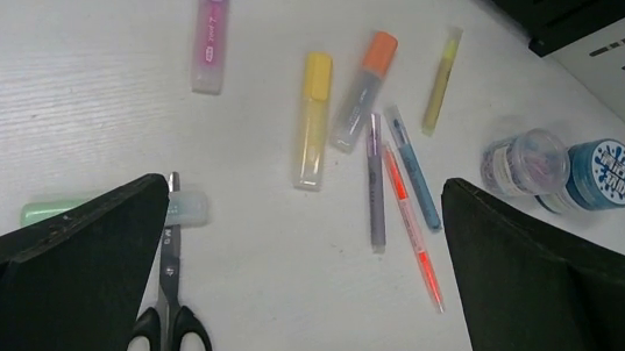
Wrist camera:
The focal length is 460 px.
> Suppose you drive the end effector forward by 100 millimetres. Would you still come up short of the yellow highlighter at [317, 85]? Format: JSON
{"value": true}
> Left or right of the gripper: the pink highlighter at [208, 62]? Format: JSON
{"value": "left"}
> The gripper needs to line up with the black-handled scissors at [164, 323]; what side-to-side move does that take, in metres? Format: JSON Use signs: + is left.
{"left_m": 0.101}
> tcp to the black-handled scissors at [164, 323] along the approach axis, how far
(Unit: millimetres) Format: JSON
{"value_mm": 14}
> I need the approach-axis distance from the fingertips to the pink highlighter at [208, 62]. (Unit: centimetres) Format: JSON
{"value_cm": 18.8}
